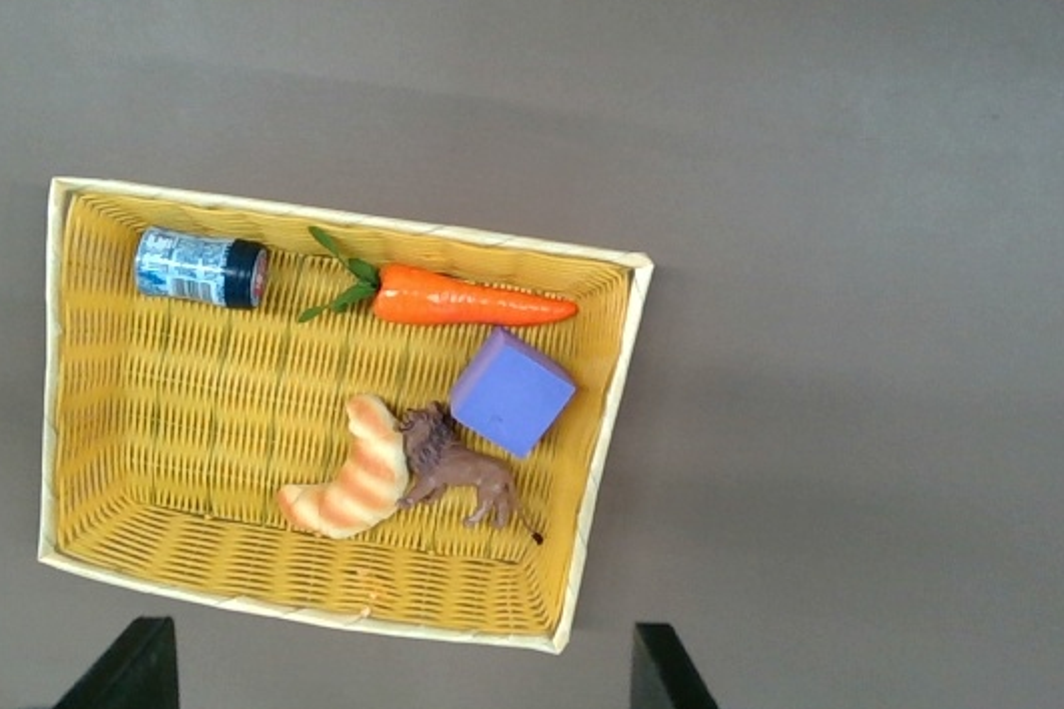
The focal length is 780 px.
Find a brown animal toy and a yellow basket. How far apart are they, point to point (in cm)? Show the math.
Brown animal toy: at (443, 463), depth ~ 57.1 cm
Yellow basket: at (185, 405), depth ~ 59.1 cm
Offset across the image ~ 20.2 cm
Depth offset = 59.1 - 57.1 = 2.0 cm
Straight-line distance = sqrt(offset across the image**2 + depth offset**2) = sqrt(20.2**2 + 2.0**2) = 20.3 cm
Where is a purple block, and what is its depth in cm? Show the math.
Pixel: (509, 395)
Edge pixels: (470, 366), (552, 424)
Span in pixels = sqrt((552 - 470)**2 + (424 - 366)**2) = 100 px
Physical span ~ 6.9 cm
Distance from the camera = focal length * physical span / span in pixels = 780 * 6.9 / 100 = 53.8 cm
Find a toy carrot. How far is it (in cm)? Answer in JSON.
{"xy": [411, 295], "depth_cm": 53.4}
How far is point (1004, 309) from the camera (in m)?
0.566
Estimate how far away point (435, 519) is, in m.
0.606
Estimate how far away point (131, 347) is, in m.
0.581
